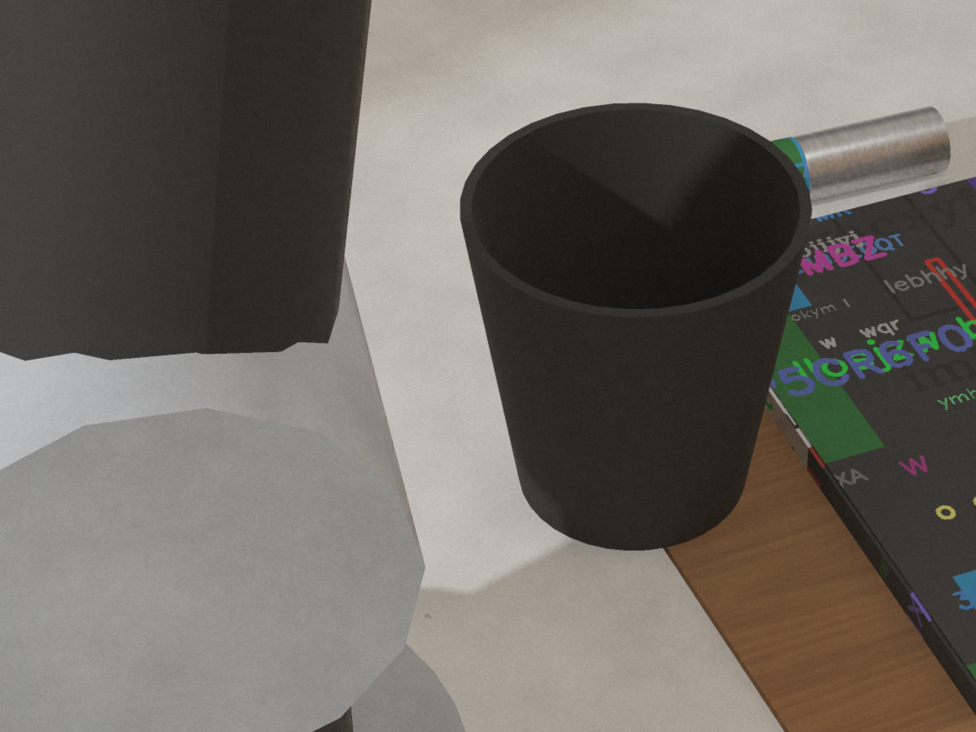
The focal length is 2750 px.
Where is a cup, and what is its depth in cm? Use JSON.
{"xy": [634, 381], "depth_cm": 67.7}
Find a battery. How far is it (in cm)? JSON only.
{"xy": [870, 152], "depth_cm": 83.5}
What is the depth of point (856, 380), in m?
0.764
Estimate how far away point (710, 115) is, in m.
0.721
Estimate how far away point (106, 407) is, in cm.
49.3
